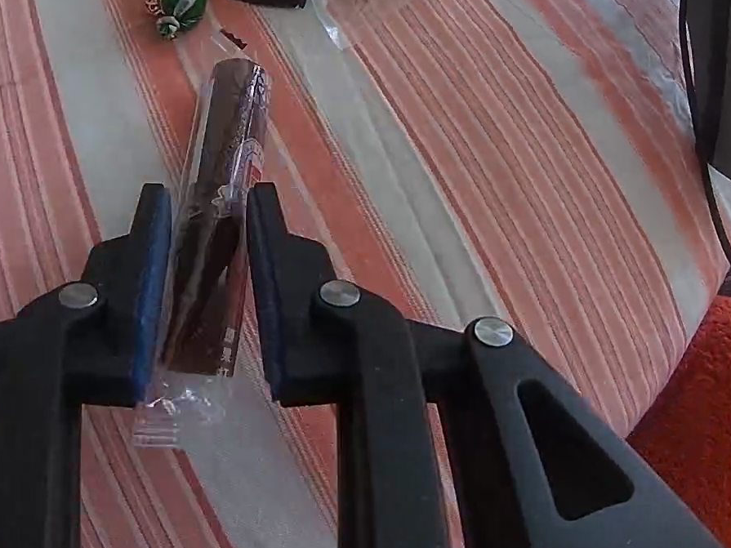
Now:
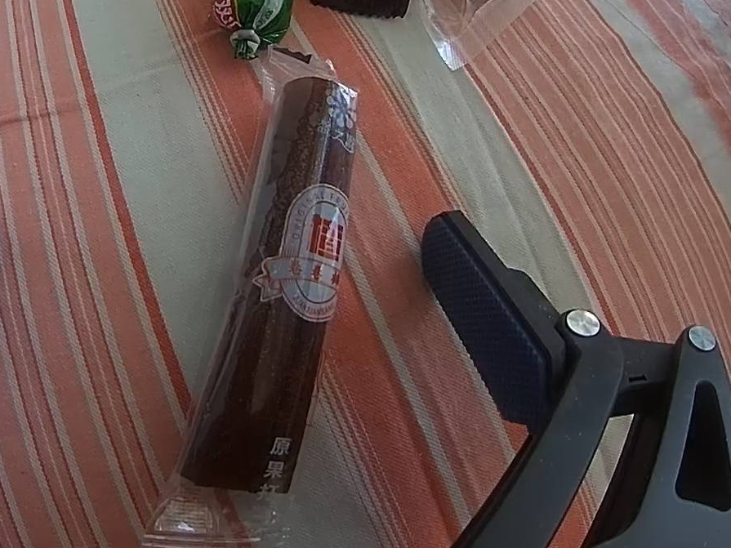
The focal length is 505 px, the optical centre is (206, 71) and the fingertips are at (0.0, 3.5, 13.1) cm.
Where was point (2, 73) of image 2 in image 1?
out of view
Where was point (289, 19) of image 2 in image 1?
[204, 8]
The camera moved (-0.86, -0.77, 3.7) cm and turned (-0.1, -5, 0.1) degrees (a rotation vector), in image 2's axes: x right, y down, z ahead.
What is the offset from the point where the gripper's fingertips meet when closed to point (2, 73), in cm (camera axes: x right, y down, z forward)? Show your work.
Same point in image 1: out of view, so can't triangulate
Estimated depth ≈ 13.8 cm
Right of the camera ≈ -5.9 cm
Down from the camera ≈ 0.1 cm
From the fingertips = (right, down, depth) − fingertips = (-5.9, 0.1, 13.8) − (0.0, 3.5, 13.1) = (-5.9, -3.4, 0.7) cm
Between the fingers? no
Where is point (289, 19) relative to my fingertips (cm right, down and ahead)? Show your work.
Same point in image 1: (204, 8)
Lens distortion: small
Corrected for the turn = (204, 8) rotated by (0.1, 5, -0.1) degrees = (248, 7)
Disparity in x = 248 − 289 = -41 px
Pixels from centre = 248 − 206 = 42 px
Depth = (focal length × move right − pixels from centre × move ahead) ÷ disparity = (505 × (-0.86) − 42 × 3.7) ÷ (-41) = (-434.3 − 155.4) ÷ (-41) = -589.7 ÷ (-41) = 14.4 cm
Right of the camera = (x − centre x) × depth ÷ focal length = (289 − 206) × 14.4 ÷ 505 = 2.4 cm
Down from the camera = (y − centre y) × depth ÷ focal length = (19 − 71) × 14.4 ÷ 505 = -1.5 cm
From the fingertips = (right, down, depth) − fingertips = (2.4, -1.5, 14.4) − (0.0, 3.5, 13.1) = (2.4, -5.0, 1.3) cm
Between the fingers? no
